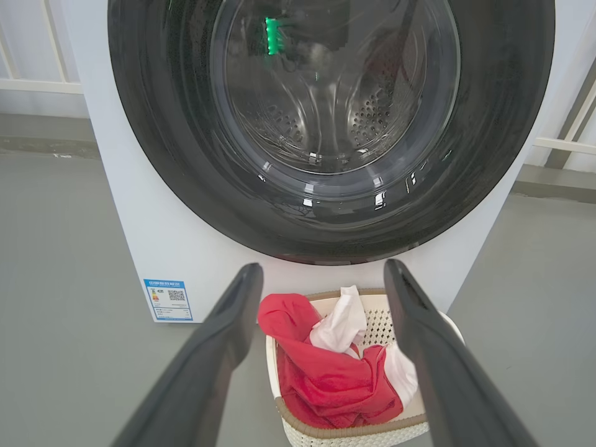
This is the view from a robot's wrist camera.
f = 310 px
**Question:** What's the range from the camera to the surface at (74, 254)?
1. 73 cm
2. 36 cm
3. 150 cm
**Answer:** 1. 73 cm

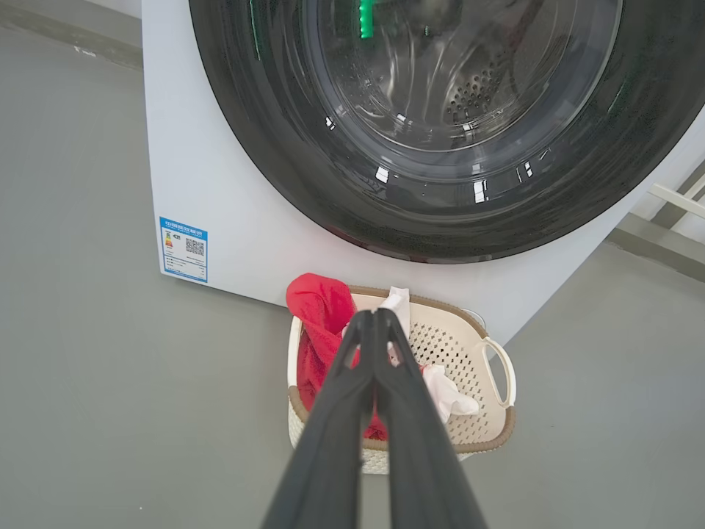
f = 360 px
**Question:** What's the range from the camera to the surface at (302, 378)?
1. 150 cm
2. 289 cm
3. 40 cm
4. 77 cm
**Answer:** 3. 40 cm

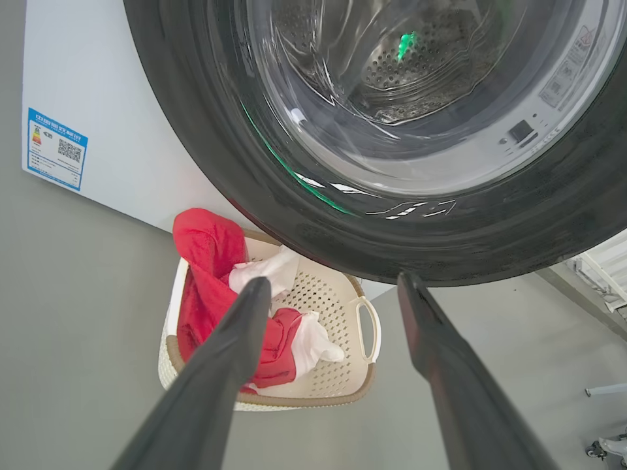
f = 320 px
**Question:** What's the range from the camera to the surface at (622, 181)?
1. 41 cm
2. 24 cm
3. 14 cm
**Answer:** 2. 24 cm

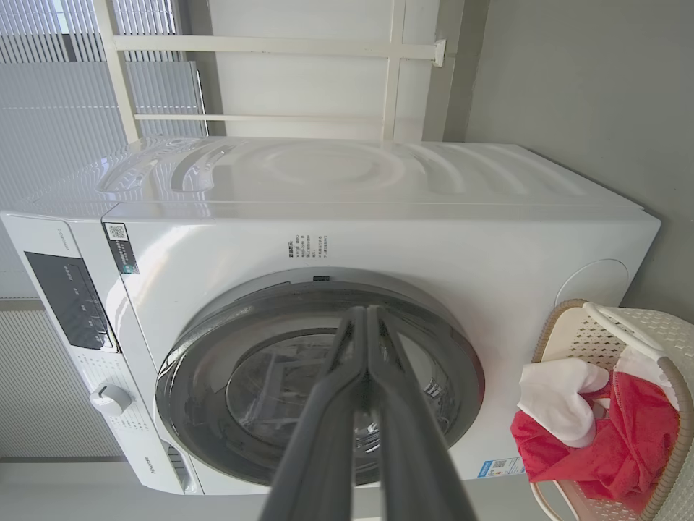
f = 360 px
**Question:** What's the range from the camera to the surface at (16, 50)?
1. 45 cm
2. 96 cm
**Answer:** 2. 96 cm

